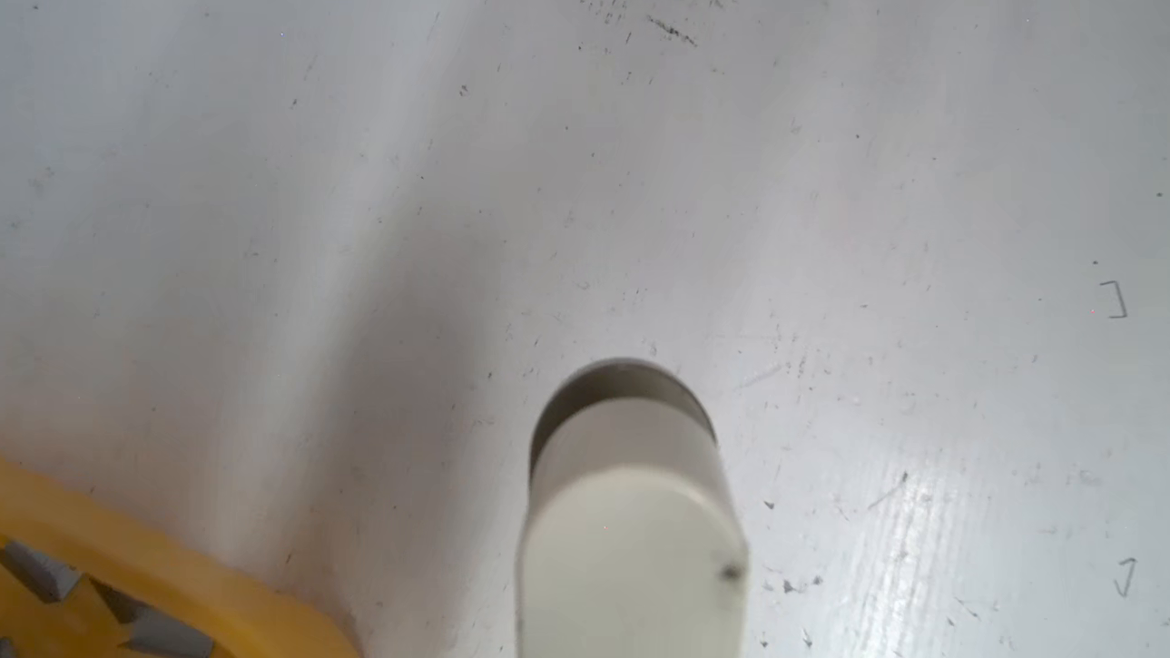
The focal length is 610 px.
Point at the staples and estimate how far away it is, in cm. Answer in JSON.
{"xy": [159, 639], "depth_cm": 19.6}
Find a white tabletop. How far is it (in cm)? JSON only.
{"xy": [876, 181], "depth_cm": 22.6}
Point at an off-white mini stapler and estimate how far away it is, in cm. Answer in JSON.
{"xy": [626, 653], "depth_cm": 6.0}
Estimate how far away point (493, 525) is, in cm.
20.7
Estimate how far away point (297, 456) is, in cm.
21.0
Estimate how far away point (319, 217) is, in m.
0.22
